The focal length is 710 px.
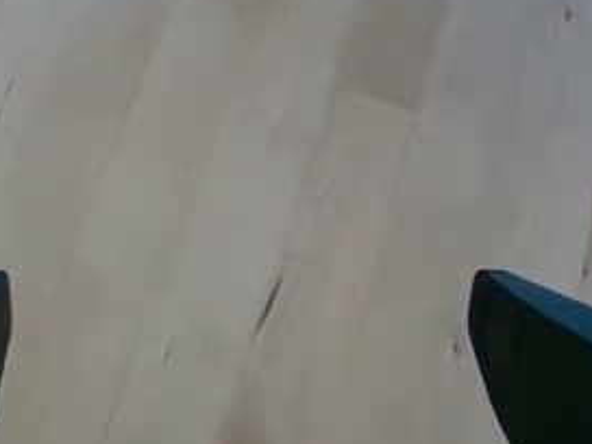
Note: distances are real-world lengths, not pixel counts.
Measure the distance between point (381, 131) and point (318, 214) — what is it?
0.186ft

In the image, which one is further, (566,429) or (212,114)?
(212,114)

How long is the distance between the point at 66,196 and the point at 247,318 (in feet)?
0.35

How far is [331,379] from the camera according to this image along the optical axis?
33.4cm

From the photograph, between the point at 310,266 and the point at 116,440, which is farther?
the point at 310,266

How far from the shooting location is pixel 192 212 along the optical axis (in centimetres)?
34.6

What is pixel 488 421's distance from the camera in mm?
340

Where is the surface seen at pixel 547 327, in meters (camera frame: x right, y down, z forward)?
(0.030, 0.013, 0.093)

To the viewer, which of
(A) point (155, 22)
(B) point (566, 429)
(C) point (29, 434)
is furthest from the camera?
(A) point (155, 22)

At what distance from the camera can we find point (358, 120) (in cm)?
37.3

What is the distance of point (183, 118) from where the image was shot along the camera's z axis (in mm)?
359

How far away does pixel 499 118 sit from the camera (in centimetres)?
38.6

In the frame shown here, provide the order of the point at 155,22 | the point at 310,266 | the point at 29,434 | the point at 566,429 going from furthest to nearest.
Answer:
the point at 155,22 → the point at 310,266 → the point at 29,434 → the point at 566,429

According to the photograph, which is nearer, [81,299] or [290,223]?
[81,299]

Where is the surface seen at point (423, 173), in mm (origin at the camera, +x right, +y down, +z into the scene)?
(62, -25, 370)

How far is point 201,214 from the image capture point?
1.136ft

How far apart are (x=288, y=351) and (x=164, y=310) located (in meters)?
0.06

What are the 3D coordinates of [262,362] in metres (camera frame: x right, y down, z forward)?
(-0.017, 0.064, 0.331)

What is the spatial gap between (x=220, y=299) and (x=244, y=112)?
0.10 m

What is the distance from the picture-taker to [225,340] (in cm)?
33.1

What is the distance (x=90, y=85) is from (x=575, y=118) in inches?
9.96

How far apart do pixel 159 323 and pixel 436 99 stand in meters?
0.18

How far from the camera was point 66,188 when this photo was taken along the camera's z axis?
13.34 inches
